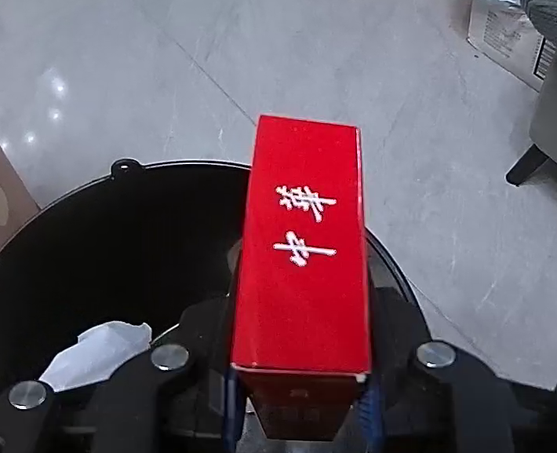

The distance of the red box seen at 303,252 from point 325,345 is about 2 centimeters.
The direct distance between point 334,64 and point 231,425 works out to 87 centimeters.
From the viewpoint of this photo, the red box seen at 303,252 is 9 centimeters away.
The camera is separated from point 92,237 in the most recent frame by 25 centimeters.
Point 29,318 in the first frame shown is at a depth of 24 centimeters.
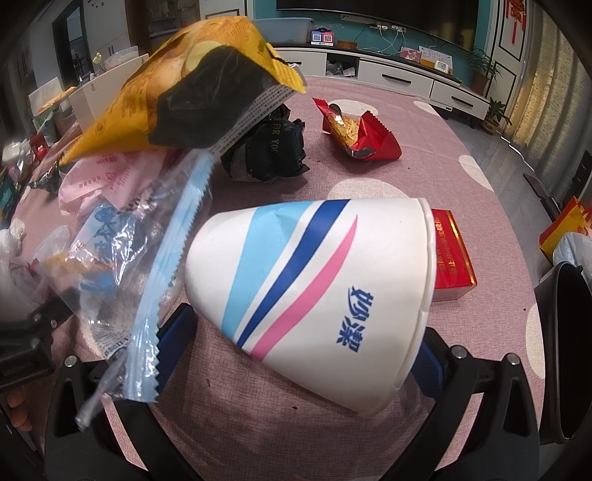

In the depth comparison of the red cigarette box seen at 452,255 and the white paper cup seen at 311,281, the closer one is the white paper cup.
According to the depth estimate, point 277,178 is 17 centimeters from the camera.
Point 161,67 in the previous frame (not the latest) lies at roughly 93 centimeters from the camera.
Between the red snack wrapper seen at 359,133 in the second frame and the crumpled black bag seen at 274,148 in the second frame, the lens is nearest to the crumpled black bag.
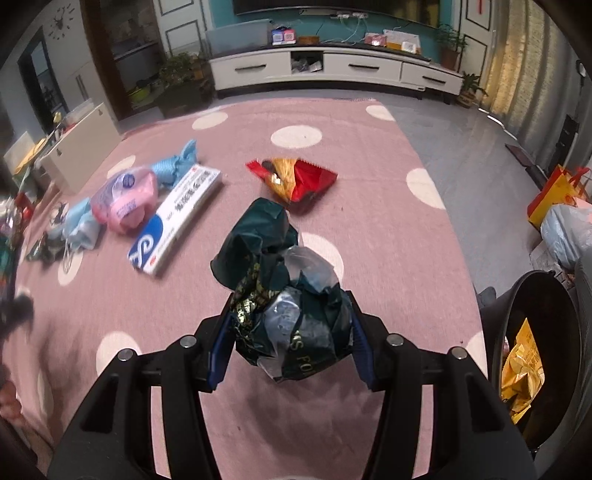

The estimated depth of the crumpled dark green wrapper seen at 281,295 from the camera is 9 centimeters.
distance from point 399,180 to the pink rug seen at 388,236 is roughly 9 centimeters
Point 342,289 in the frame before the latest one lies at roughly 7 centimeters from the camera.
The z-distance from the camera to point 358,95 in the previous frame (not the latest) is 32 centimeters.
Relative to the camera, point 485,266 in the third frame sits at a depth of 60 centimeters.
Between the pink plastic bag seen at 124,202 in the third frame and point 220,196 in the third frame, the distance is 11 centimeters.
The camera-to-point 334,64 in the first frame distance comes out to 87 centimeters.
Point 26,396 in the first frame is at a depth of 7 centimeters.
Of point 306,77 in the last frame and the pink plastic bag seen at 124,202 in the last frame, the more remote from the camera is point 306,77 in the last frame.
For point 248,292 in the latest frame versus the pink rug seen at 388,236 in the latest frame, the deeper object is the pink rug seen at 388,236 in the latest frame.
